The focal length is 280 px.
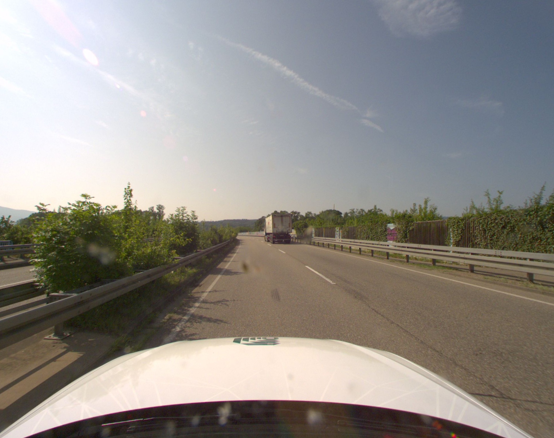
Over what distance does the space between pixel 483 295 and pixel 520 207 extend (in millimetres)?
7515

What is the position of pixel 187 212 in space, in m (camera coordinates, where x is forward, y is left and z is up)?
(11.98, 4.05, 0.28)

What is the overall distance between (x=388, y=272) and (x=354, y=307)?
527 cm

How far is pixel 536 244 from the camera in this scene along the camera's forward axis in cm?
1085

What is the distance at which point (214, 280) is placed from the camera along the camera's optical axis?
8.89m

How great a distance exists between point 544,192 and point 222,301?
1318 cm

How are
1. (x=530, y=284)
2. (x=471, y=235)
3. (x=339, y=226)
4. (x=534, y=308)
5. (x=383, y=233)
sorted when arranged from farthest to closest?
(x=339, y=226)
(x=383, y=233)
(x=471, y=235)
(x=530, y=284)
(x=534, y=308)

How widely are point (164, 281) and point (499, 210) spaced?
1347cm

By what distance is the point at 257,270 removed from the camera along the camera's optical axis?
1121cm

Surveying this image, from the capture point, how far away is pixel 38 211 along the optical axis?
14.4ft

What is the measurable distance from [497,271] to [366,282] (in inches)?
222

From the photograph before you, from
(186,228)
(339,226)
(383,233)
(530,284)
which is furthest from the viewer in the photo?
(339,226)

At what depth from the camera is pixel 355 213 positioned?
97.1 feet

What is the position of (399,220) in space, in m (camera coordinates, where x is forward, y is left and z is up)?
(20.02, -8.30, -0.12)

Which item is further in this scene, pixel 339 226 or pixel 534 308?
pixel 339 226

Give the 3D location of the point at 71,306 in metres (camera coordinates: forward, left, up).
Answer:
(3.52, 2.84, -1.18)

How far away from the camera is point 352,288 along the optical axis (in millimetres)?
7623

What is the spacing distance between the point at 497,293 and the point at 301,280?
4772 millimetres

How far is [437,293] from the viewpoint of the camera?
6.96 metres

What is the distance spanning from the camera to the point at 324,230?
39.0 meters

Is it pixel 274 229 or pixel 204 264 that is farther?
pixel 274 229

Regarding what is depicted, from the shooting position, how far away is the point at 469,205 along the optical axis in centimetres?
1465

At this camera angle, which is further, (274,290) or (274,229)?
(274,229)
